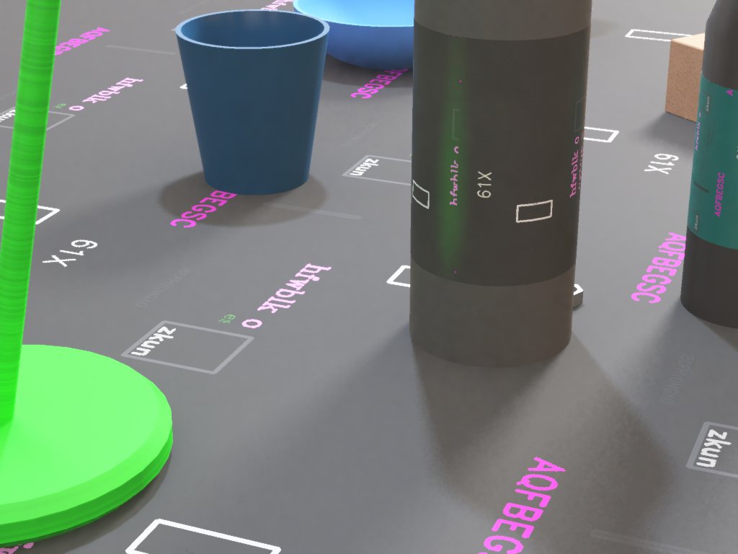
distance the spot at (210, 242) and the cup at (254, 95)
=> 3.6 inches
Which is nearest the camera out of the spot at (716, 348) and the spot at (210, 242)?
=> The spot at (716, 348)
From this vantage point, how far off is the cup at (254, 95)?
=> 33.5 inches
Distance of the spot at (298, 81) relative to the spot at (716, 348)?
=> 11.4 inches
